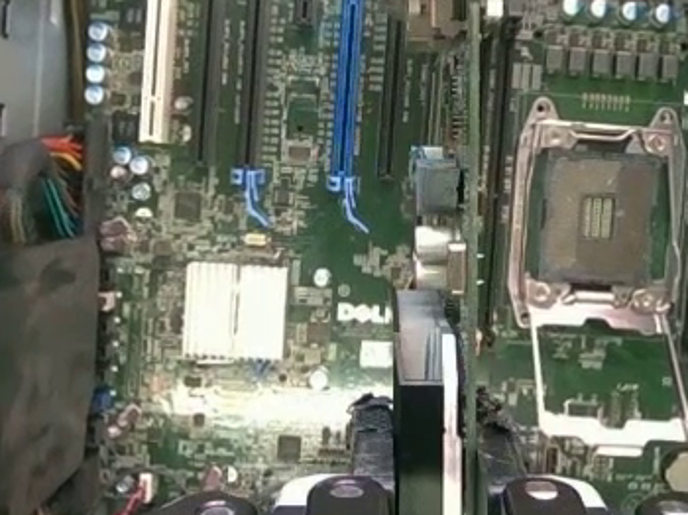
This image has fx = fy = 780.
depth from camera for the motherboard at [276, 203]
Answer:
About 34.5 cm
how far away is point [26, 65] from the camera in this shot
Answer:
About 30.3 cm
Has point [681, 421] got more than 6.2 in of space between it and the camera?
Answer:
Yes
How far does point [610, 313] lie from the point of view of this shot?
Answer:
About 33.6 cm
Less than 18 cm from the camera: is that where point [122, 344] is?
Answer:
No
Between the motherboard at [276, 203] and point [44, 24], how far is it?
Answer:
About 12.0 cm
